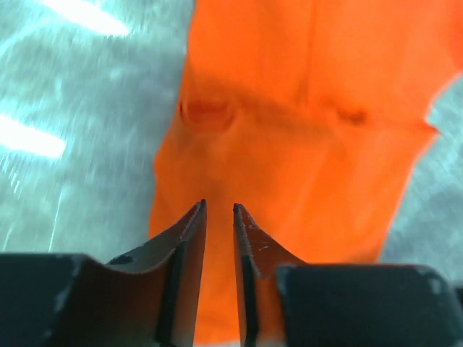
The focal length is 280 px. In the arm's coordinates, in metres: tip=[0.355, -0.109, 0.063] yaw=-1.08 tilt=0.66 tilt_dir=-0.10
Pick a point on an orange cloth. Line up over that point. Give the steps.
Orange cloth: at (298, 126)
Going straight down, the gripper lands at: (195, 181)
Gap right in the picture ≈ 0.073 m
Gap up in the picture ≈ 0.033 m
Picture right, in the arm's axes = (cos(yaw), sin(yaw)) = (cos(-1.08), sin(-1.08)) = (0.471, -0.882)
Picture up, in the arm's axes = (-sin(yaw), cos(yaw)) = (0.882, 0.471)
Move = gap right · picture right + gap up · picture up = 0.073 · (0.471, -0.882) + 0.033 · (0.882, 0.471) = (0.063, -0.049) m
Target = tip + move = (0.355, -0.109) + (0.063, -0.049) = (0.418, -0.158) m
Distance to move = √(0.063² + (-0.049)²) = 0.080 m
Lined up before the move (within 0.02 m)? 0.080 ≥ 0.02, so no
